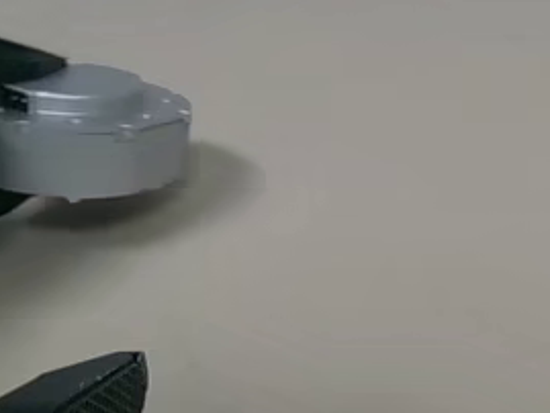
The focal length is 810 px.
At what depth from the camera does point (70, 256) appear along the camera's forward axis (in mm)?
304

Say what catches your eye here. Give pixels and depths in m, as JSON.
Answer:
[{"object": "thick grey metal disc", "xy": [90, 135], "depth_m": 0.283}]

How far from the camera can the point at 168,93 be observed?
0.319 metres

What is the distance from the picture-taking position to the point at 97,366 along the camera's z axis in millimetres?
94

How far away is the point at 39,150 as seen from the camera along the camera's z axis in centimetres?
28.3
